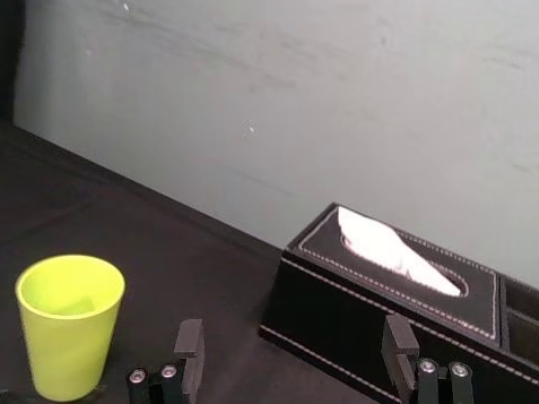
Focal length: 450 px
What's the 3D distance the black tissue box @ (518, 335) to the yellow-green cup @ (69, 295)?
(A) 11.1 cm
(B) 6.2 cm
(C) 19.7 cm
(D) 35.1 cm
D
Tell me the width of the yellow-green cup @ (69, 295) in the real world.
(A) 2.8 cm
(B) 5.4 cm
(C) 21.1 cm
(D) 10.7 cm
B
How long is the yellow-green cup @ (69, 295) in reality?
(A) 5.2 cm
(B) 9.4 cm
B
